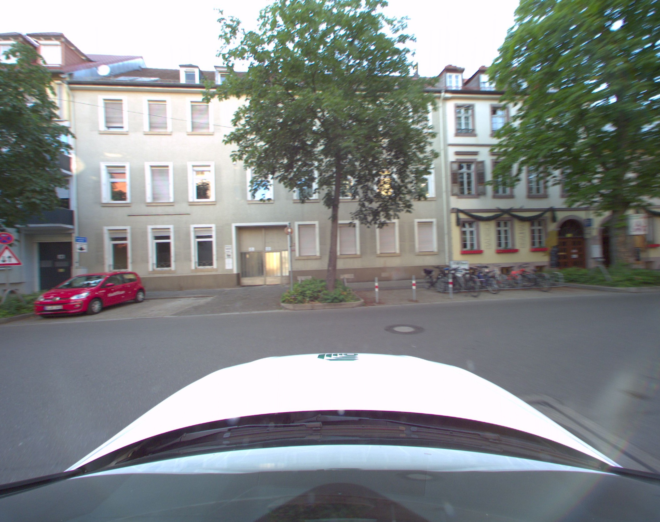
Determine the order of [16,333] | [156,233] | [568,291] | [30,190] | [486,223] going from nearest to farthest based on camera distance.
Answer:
[16,333], [30,190], [568,291], [156,233], [486,223]

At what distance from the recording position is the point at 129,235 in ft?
47.0

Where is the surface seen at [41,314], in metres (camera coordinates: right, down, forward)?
(-9.77, 1.81, 8.24)

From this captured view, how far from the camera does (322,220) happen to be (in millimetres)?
15245

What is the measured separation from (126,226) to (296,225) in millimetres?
9766

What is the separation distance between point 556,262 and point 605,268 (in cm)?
889

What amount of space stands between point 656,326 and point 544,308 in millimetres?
2139

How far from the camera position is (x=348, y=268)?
15.3m

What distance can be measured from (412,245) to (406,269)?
155cm

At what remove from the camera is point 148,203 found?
47.3ft

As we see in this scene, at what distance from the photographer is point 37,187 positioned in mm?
8602

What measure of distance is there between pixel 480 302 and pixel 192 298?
41.5ft

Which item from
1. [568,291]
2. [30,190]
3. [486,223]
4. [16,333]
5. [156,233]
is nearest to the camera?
[16,333]

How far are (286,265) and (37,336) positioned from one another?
1058 centimetres

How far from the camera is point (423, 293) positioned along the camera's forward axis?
10987mm

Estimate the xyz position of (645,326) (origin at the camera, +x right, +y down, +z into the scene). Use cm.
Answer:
(639, 135, 507)

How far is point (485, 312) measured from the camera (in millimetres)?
6870

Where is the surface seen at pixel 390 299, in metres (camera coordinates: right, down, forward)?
(2.22, 1.55, 9.83)

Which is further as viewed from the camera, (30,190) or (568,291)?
(568,291)

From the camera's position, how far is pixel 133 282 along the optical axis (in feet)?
36.3

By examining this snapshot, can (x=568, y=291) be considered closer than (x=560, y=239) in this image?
Yes

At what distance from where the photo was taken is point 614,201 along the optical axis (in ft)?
34.3

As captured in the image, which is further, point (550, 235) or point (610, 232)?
point (550, 235)
